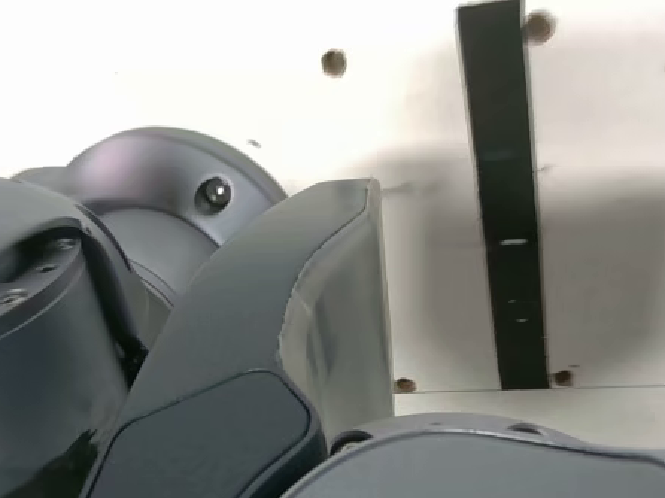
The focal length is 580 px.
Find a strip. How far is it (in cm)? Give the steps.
Pixel: (504, 203)
Opposite edges: (479, 197), (536, 192)
Size in pixels = sqrt((536 - 479)^2 + (197 - 192)^2) = 57 px
True size: about 1.9 cm
Distance = focal length * true size / size in pixels = 580 * 1.9 / 57 = 19.3 cm
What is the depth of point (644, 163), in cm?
18.8
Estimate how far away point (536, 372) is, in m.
0.23
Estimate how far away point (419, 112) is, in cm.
19.2
